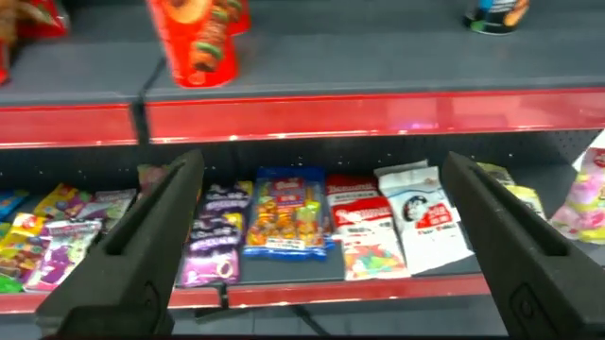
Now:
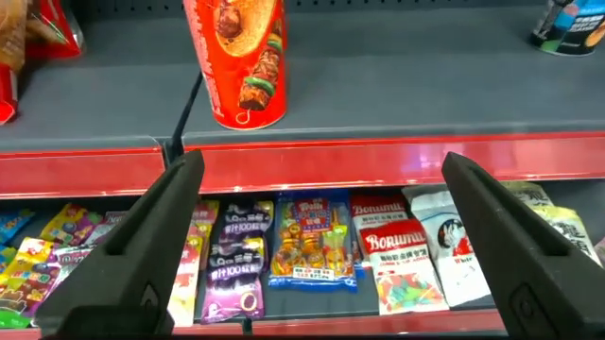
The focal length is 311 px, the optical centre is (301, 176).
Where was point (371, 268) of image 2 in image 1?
[340, 240]
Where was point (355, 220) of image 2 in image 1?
[329, 198]
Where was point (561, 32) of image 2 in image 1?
[483, 13]
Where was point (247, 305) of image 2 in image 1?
[223, 272]
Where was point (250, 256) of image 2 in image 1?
[228, 230]
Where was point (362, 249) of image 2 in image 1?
[333, 224]
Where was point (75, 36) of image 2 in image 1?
[62, 17]
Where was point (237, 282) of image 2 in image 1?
[215, 252]
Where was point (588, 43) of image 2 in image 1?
[507, 23]
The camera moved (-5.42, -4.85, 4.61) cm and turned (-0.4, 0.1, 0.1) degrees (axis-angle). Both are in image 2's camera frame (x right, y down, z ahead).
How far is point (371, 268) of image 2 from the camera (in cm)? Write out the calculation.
Match in image 1: (340, 240)
Lens distortion: small
Corrected for the turn = (340, 240) rotated by (0.4, -0.1, -0.1) degrees = (340, 238)
Parallax in x = 340 - 371 = -31 px
Pixels from centre = 340 - 301 = 39 px
Depth = (focal length × move right - pixels from centre × move ahead) / parallax = (311 × (-5.42) - 39 × 4.61) / (-31) = (-1685.62 - 179.79) / (-31) = -1865.41 / (-31) = 60.2 cm
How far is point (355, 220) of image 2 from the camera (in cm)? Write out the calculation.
Match in image 1: (329, 198)
Lens distortion: small
Corrected for the turn = (329, 198) rotated by (0.4, -0.1, -0.1) degrees = (328, 196)
Parallax in x = 328 - 355 = -27 px
Pixels from centre = 328 - 301 = 27 px
Depth = (focal length × move right - pixels from centre × move ahead) / parallax = (311 × (-5.42) - 27 × 4.61) / (-27) = (-1685.62 - 124.47) / (-27) = -1810.09 / (-27) = 67.0 cm
